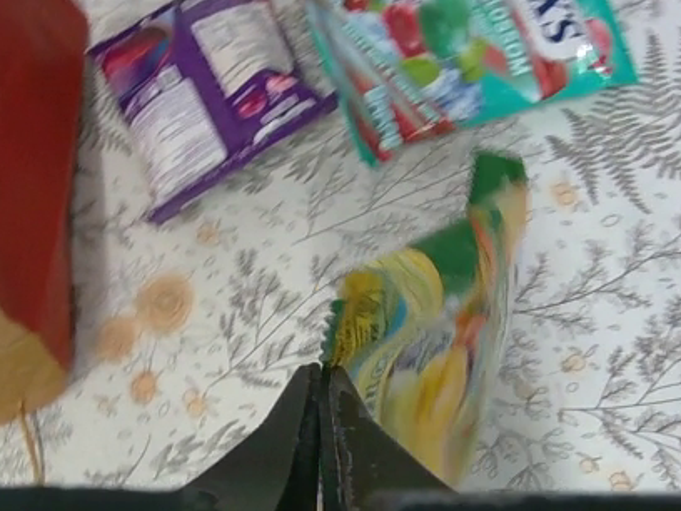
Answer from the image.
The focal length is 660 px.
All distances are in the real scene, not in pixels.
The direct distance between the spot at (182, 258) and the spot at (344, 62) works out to 159 mm.
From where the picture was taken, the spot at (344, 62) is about 408 mm away.
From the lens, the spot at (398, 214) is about 398 mm away.
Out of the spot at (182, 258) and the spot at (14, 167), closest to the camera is the spot at (14, 167).
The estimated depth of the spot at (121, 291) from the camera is 427 mm.
